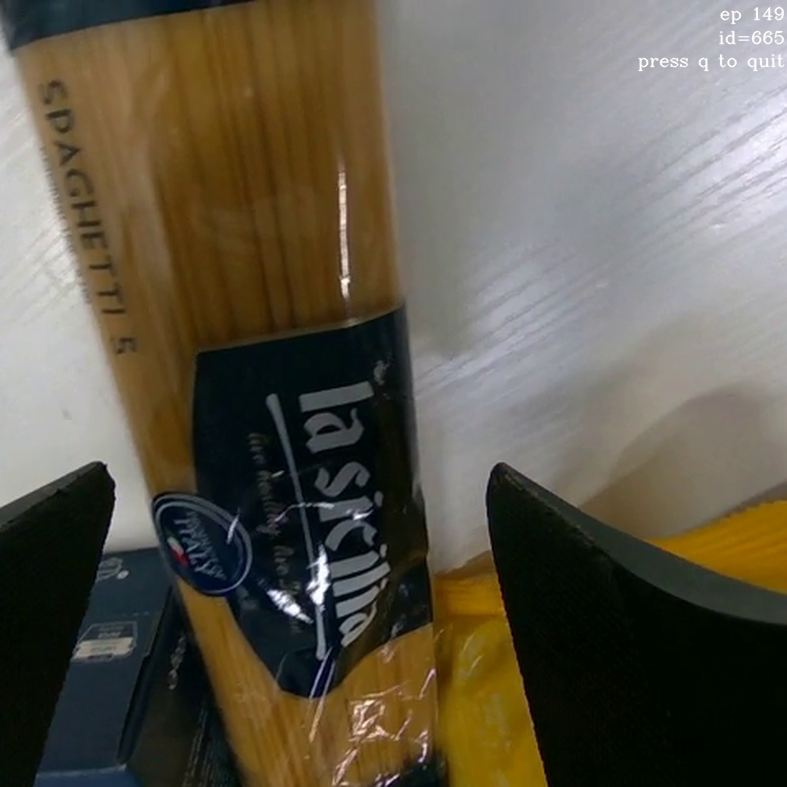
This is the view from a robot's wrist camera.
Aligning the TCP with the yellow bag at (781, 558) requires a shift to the right.
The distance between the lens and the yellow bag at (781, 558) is 136 millimeters.
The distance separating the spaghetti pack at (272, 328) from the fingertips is 34 millimeters.
